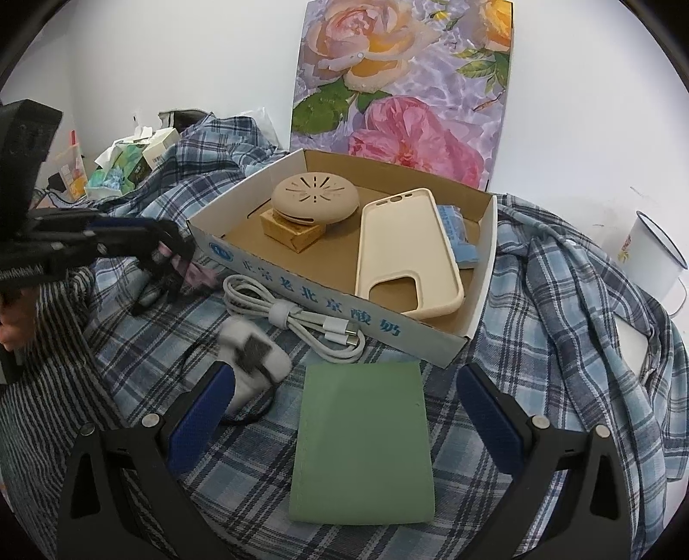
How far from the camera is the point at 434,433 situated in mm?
126

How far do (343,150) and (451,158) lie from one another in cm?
14.7

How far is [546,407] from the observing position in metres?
0.12

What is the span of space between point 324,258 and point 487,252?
0.434 feet

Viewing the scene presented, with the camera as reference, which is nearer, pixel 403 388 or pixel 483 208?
pixel 403 388

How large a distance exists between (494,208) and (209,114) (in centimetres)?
54.5

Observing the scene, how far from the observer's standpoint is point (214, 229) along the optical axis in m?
0.23

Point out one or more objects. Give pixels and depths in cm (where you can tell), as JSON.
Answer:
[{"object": "black cord", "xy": [254, 358]}, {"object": "white printed outer wall", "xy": [327, 297], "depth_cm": 16.0}, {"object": "round beige perforated silicone case", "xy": [315, 199], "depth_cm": 22.3}, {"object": "small gold carton", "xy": [293, 233], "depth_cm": 21.6}, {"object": "pale blue packet", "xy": [457, 235], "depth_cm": 19.9}, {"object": "cream silicone phone case", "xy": [405, 254], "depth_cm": 19.9}]

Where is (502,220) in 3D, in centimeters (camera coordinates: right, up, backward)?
(16.6, 7.0, -23.4)

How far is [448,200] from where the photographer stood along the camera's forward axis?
255 millimetres

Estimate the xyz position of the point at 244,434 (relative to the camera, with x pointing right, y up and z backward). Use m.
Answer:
(-0.056, -0.084, -0.127)

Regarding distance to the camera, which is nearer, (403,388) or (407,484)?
(407,484)

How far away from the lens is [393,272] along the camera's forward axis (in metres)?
0.19

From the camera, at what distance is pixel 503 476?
10.1cm

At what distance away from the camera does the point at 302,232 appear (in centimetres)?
21.7

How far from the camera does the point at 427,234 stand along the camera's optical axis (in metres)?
0.20

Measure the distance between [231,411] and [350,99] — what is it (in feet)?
1.20

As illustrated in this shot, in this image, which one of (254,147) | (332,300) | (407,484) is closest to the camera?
(407,484)
